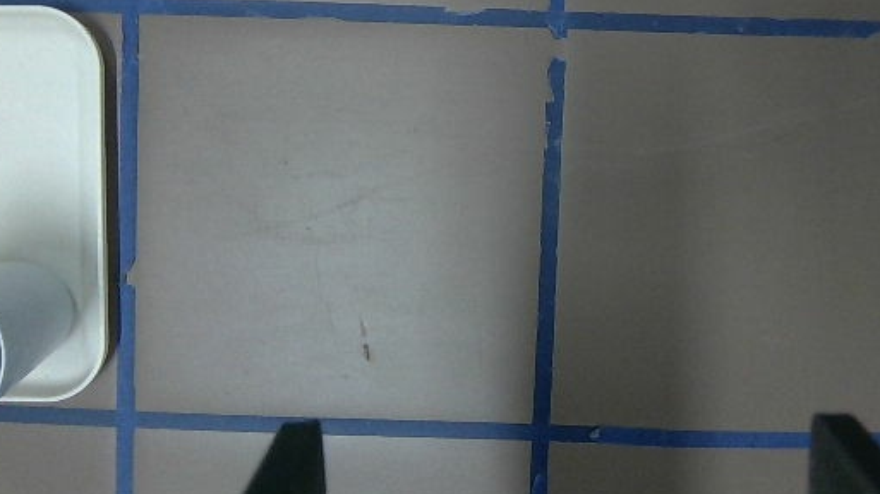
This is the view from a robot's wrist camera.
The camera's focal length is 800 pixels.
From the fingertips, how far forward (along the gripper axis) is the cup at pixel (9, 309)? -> The remaining forward travel before the fingers are even with the cup at pixel (9, 309) is 22.5 centimetres.
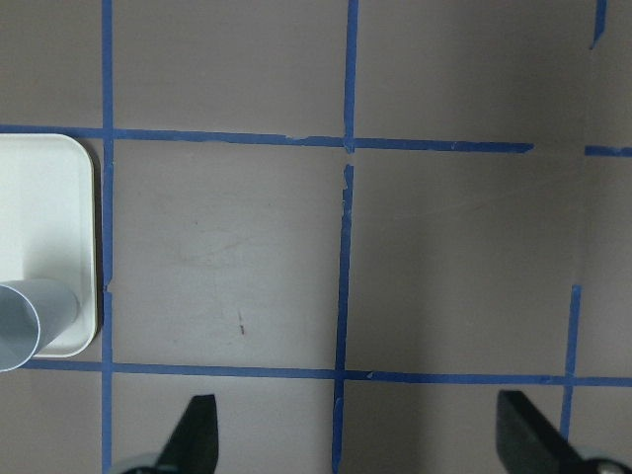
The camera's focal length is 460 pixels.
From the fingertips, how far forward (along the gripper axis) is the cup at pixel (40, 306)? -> The remaining forward travel before the fingers are even with the cup at pixel (40, 306) is 23.2 centimetres.
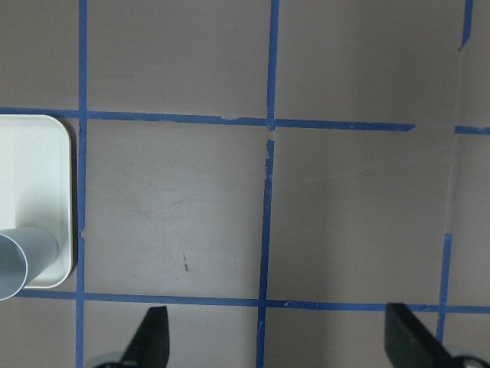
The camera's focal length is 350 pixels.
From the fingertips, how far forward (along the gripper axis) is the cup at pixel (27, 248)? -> The remaining forward travel before the fingers are even with the cup at pixel (27, 248) is 22.9 centimetres.
